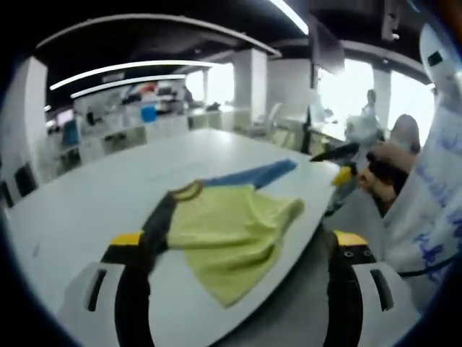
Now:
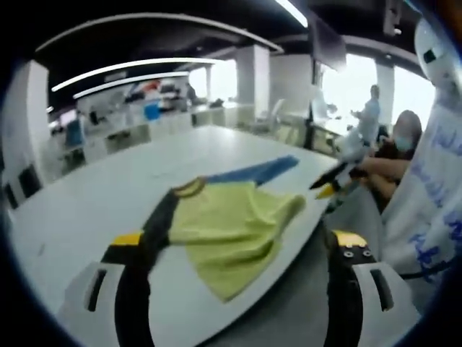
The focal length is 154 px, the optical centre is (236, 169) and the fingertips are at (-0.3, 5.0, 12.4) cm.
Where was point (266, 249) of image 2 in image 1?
[268, 253]
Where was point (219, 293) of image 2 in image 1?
[220, 298]
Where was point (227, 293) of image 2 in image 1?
[229, 298]
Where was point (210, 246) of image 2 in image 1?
[210, 250]
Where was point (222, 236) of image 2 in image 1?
[222, 240]
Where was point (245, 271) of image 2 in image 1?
[247, 275]
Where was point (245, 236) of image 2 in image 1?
[245, 240]
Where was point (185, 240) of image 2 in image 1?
[183, 244]
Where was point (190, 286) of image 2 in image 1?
[190, 290]
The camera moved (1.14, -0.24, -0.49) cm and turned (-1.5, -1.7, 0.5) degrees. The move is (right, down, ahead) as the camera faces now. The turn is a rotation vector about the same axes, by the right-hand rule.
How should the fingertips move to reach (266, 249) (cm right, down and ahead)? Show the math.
Match in image 1: (268, 253)
Lens distortion: too large to triangulate
Estimated depth: about 29.1 cm
Right of the camera: about 6.4 cm
Down from the camera: about 16.9 cm
Offset = (right, down, depth) - fingertips = (6.4, 16.9, 29.1) - (-0.3, 5.0, 12.4) = (6.7, 11.9, 16.7) cm
If I closed now, would that point be between the fingertips? no
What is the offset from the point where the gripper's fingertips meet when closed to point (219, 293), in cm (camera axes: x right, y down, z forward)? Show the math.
Match in image 1: (220, 298)
Lens distortion: too large to triangulate
Estimated depth: about 21.0 cm
Right of the camera: about -3.1 cm
Down from the camera: about 22.4 cm
Offset = (right, down, depth) - fingertips = (-3.1, 22.4, 21.0) - (-0.3, 5.0, 12.4) = (-2.8, 17.4, 8.6) cm
If I closed now, would that point be between the fingertips? no
